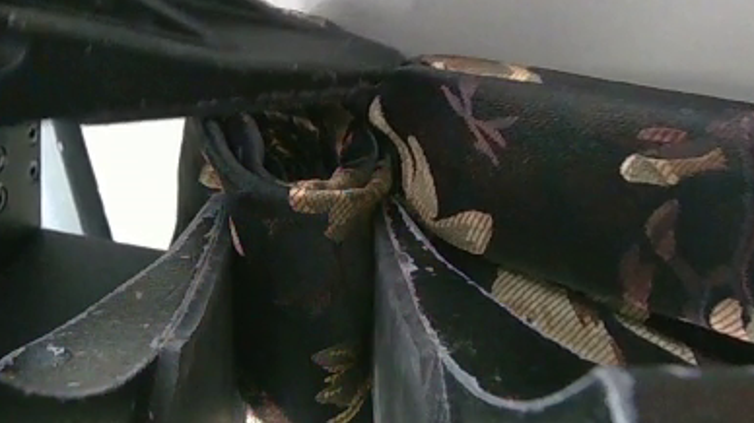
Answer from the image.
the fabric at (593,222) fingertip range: 57 mm
